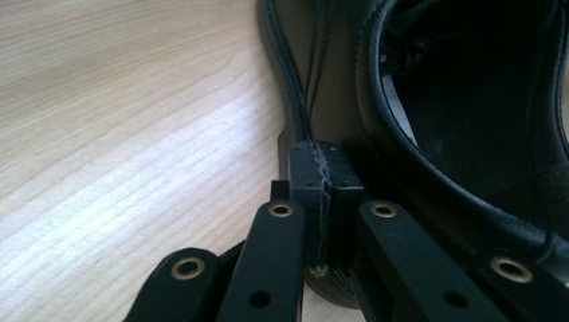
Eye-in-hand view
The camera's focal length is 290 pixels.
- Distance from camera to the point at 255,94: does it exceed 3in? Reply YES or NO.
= YES
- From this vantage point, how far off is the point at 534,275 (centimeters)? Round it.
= 5
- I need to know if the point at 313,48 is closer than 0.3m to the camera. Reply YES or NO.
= YES
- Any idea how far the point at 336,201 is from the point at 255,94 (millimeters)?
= 104
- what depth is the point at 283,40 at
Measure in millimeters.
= 167
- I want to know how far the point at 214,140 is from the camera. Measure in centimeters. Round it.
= 15
